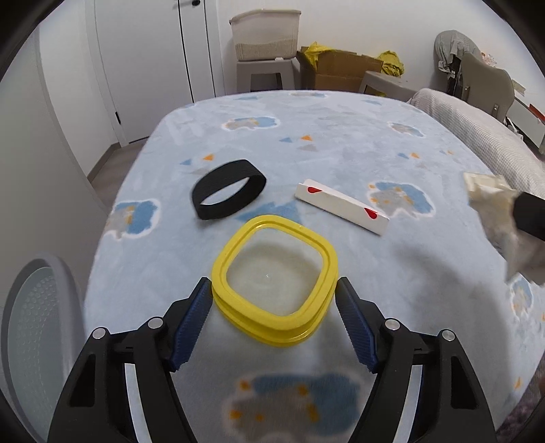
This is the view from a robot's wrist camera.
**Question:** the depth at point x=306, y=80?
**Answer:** 99.3 cm.

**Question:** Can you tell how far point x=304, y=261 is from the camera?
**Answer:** 15.1 cm.

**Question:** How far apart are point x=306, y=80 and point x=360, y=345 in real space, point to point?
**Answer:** 133.2 cm.

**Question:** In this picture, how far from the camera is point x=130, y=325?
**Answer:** 11.8 cm.

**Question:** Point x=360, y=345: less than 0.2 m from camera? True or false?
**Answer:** True.

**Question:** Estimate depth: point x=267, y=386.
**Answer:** 10.0 cm.

